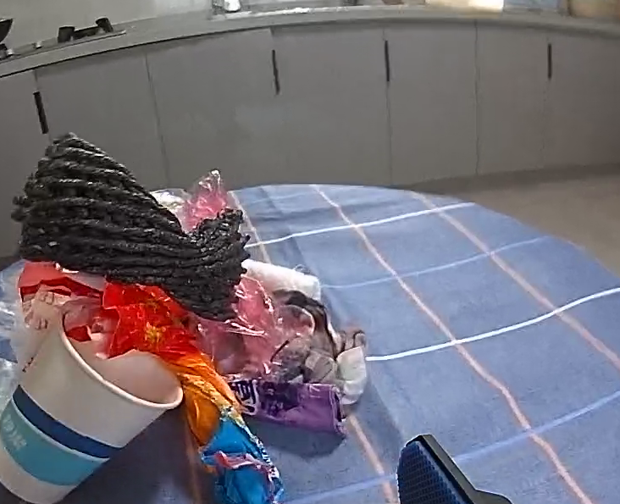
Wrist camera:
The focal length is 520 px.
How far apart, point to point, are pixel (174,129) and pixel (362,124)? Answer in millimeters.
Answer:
I get 689 millimeters.
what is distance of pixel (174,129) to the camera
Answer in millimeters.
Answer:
The depth is 1722 millimeters.
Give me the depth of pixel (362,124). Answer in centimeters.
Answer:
192.1 centimeters from the camera.
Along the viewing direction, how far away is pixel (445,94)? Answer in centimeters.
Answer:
It's about 196.8 centimeters away.
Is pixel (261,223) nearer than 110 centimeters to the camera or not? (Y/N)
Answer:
Y
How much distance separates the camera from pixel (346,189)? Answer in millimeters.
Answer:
It's about 567 millimeters away.
